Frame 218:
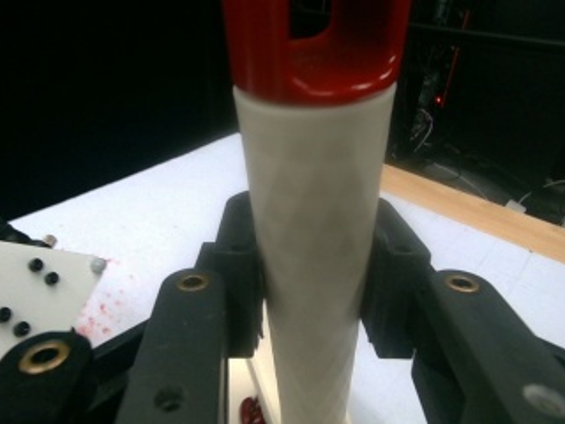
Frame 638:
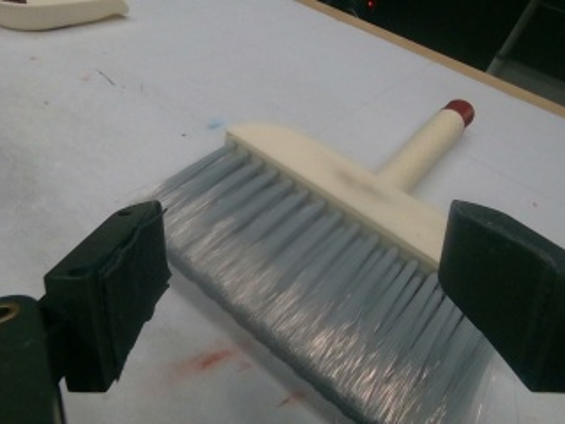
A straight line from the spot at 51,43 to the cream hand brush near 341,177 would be ten inches long.
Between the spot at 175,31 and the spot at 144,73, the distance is three inches.
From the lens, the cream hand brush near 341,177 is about seven inches away.
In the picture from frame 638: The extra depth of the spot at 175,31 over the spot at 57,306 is eleven inches.
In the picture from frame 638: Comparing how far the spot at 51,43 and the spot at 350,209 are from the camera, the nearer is the spot at 350,209.
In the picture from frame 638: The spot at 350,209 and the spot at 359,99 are six inches apart.
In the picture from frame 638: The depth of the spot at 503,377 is six inches.
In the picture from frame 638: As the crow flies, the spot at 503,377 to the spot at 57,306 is seven inches.
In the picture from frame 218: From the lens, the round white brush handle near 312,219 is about three inches away.
